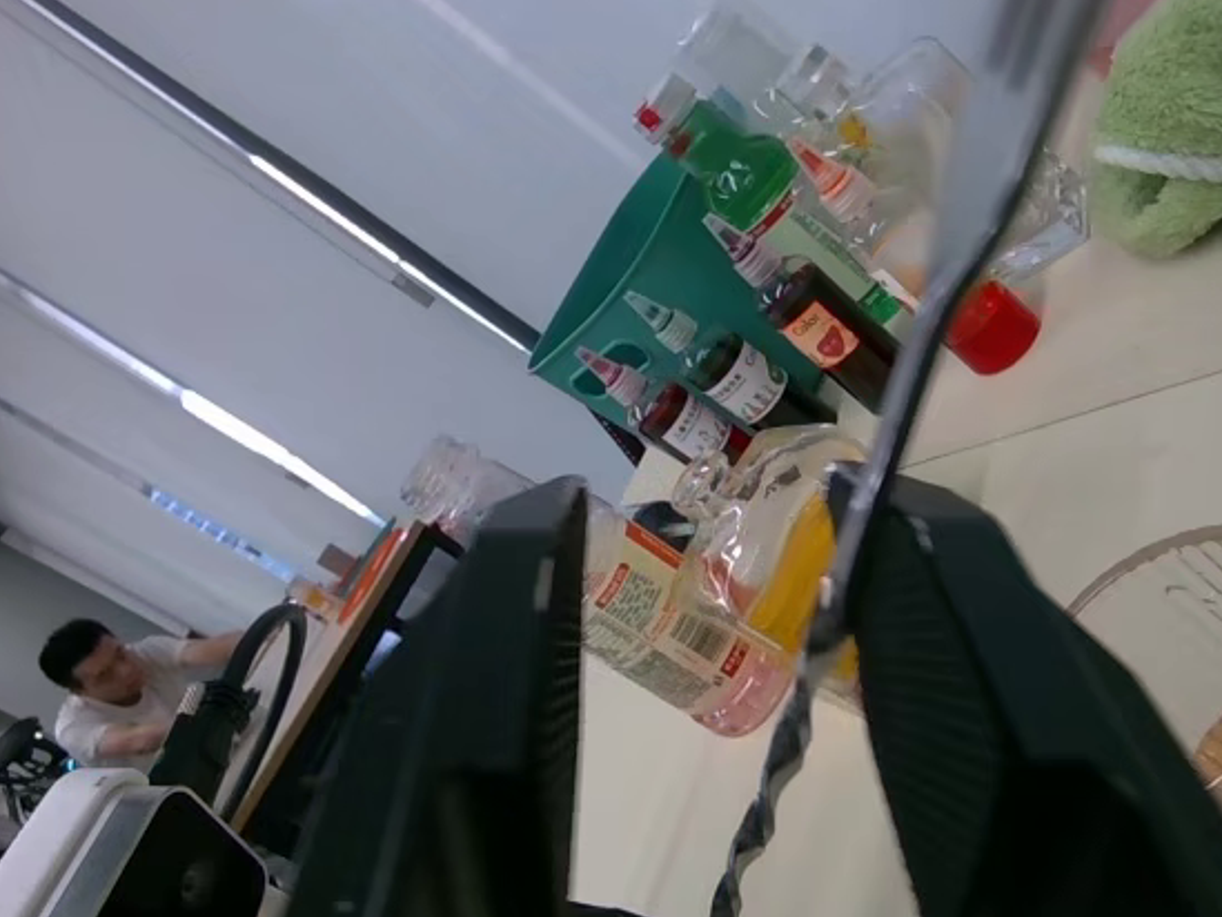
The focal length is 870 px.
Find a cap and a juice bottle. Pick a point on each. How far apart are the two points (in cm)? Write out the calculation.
Cap: pixel (671, 103), depth ≈ 49.6 cm
Juice bottle: pixel (728, 370), depth ≈ 49.5 cm
Difference in the image plane ≈ 15.6 cm
Depth difference = 49.6 - 49.5 = 0.1 cm
Distance = sqrt(difference in the image plane^2 + depth difference^2) = sqrt(15.6^2 + 0.1^2) = 15.6 cm
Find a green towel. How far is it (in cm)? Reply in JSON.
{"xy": [1214, 132], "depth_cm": 30.7}
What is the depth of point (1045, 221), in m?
0.424
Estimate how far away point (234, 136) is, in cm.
133.9
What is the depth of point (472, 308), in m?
1.409
